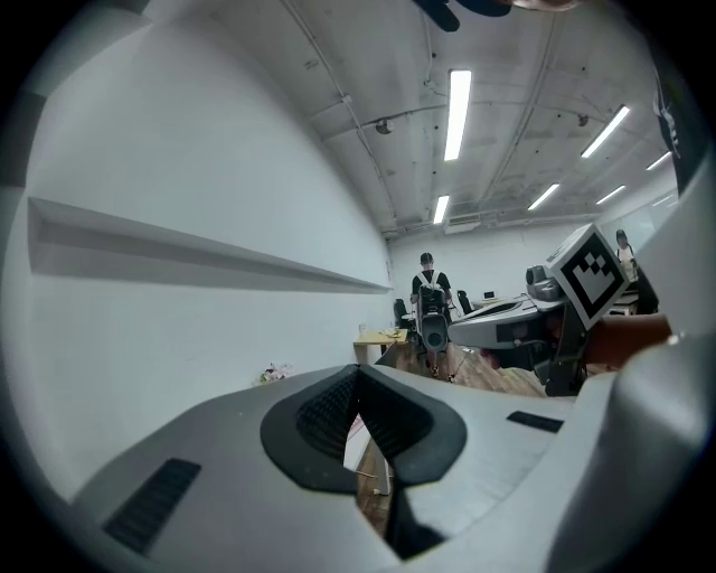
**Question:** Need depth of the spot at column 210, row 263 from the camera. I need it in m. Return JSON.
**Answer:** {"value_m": 0.640}

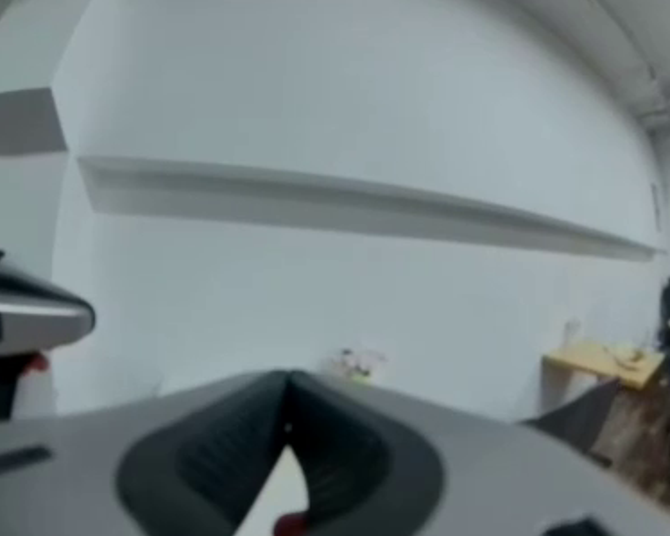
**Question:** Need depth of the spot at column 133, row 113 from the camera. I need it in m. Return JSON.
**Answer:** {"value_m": 0.620}

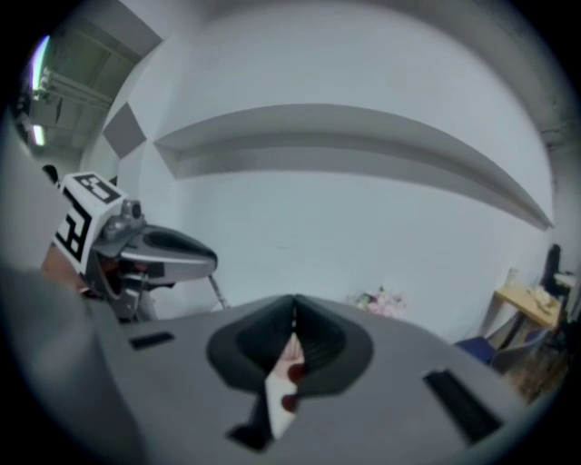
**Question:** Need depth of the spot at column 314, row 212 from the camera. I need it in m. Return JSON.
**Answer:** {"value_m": 0.510}

